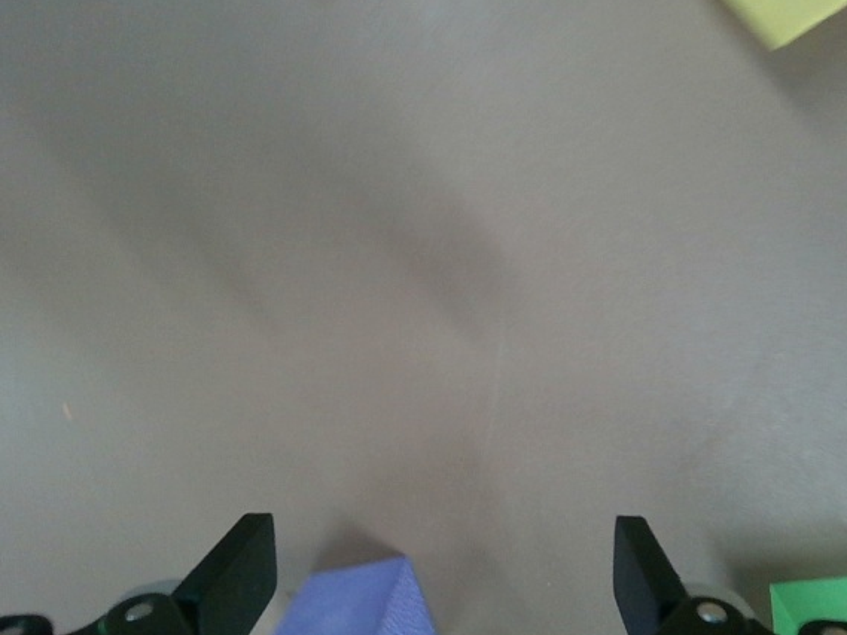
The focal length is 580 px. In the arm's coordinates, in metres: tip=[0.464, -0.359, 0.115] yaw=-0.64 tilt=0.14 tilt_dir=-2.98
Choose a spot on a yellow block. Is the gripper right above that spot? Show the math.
Yellow block: pixel (782, 0)
Going straight down, the gripper lands at: (483, 409)
Offset right in the picture ≈ 0.114 m
Offset up in the picture ≈ 0.167 m
Picture right, in the arm's axes = (cos(yaw), sin(yaw)) = (cos(-0.64), sin(-0.64)) = (0.802, -0.597)
Picture up, in the arm's axes = (-sin(yaw), cos(yaw)) = (0.597, 0.802)
Move = offset right × picture right + offset up × picture up = 0.114 × (0.802, -0.597) + 0.167 × (0.597, 0.802) = (0.191, 0.066) m
Goal = tip + move = (0.464, -0.359) + (0.191, 0.066) = (0.655, -0.293) m
Length of the move = √(0.191² + 0.066²) = 0.202 m
Lined up (within 0.02 m)? 0.202 ≥ 0.02, so no
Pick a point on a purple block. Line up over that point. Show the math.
Purple block: pixel (359, 625)
Going straight down, the gripper lands at: (483, 409)
Offset right in the picture ≈ -0.056 m
Offset up in the picture ≈ -0.090 m
Picture right, in the arm's axes = (cos(yaw), sin(yaw)) = (cos(-0.64), sin(-0.64)) = (0.802, -0.597)
Picture up, in the arm's axes = (-sin(yaw), cos(yaw)) = (0.597, 0.802)
Move = offset right × picture right + offset up × picture up = -0.056 × (0.802, -0.597) + (-0.090) × (0.597, 0.802) = (-0.099, -0.039) m
Goal = tip + move = (0.464, -0.359) + (-0.099, -0.039) = (0.365, -0.398) m
Length of the move = √((-0.099)² + (-0.039)²) = 0.106 m
Already lined up (within 0.02 m)? 0.106 ≥ 0.02, so no
